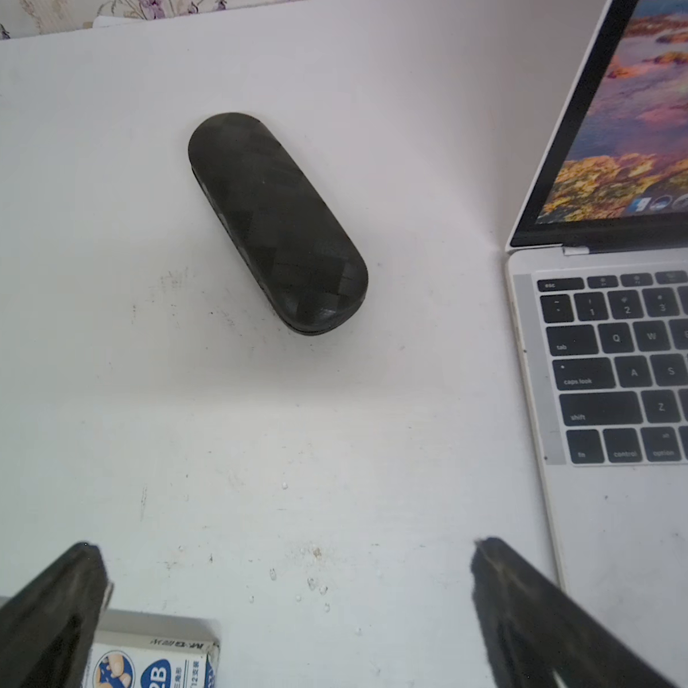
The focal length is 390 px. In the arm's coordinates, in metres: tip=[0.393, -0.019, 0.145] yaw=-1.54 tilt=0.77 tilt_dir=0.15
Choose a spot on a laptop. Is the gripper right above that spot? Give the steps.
Laptop: at (675, 266)
Where the gripper would land: (314, 505)
Error right in the image ~ 0.215 m
Error up in the image ~ 0.125 m
Image right, in the arm's axes = (cos(yaw), sin(yaw)) = (cos(-1.54), sin(-1.54)) = (0.031, -1.000)
Image up, in the arm's axes = (-sin(yaw), cos(yaw)) = (1.000, 0.031)
Move = error right * image right + error up * image up = 0.215 * (0.031, -1.000) + 0.125 * (1.000, 0.031) = (0.132, -0.211) m
Goal = tip + move = (0.393, -0.019) + (0.132, -0.211) = (0.525, -0.230) m
Length of the move = sqrt(0.132**2 + (-0.211)**2) = 0.249 m
Lined up (within 0.02 m)? 0.249 >= 0.02, so no
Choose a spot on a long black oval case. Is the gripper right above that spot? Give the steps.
Long black oval case: at (304, 261)
Where the gripper would land: (314, 505)
Error right in the image ~ -0.001 m
Error up in the image ~ 0.127 m
Image right, in the arm's axes = (cos(yaw), sin(yaw)) = (cos(-1.54), sin(-1.54)) = (0.031, -1.000)
Image up, in the arm's axes = (-sin(yaw), cos(yaw)) = (1.000, 0.031)
Move = error right * image right + error up * image up = -0.001 * (0.031, -1.000) + 0.127 * (1.000, 0.031) = (0.127, 0.005) m
Goal = tip + move = (0.393, -0.019) + (0.127, 0.005) = (0.520, -0.014) m
Length of the move = sqrt(0.127**2 + 0.005**2) = 0.127 m
Lined up (within 0.02 m)? 0.127 >= 0.02, so no
